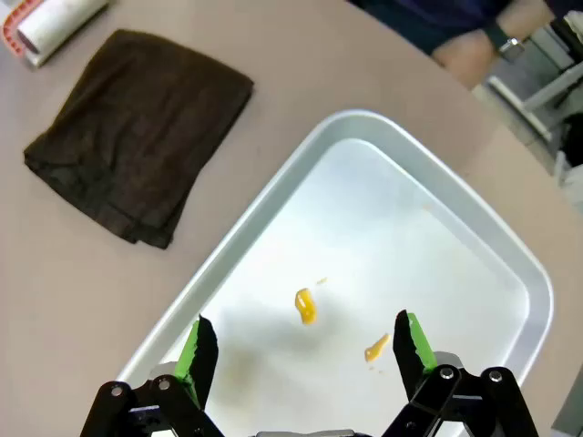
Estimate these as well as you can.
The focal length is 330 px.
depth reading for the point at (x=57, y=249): 22.9 cm
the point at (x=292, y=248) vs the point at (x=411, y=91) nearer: the point at (x=292, y=248)
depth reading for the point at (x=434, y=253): 26.9 cm
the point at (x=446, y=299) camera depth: 26.4 cm
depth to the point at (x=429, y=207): 27.5 cm
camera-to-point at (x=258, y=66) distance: 27.9 cm
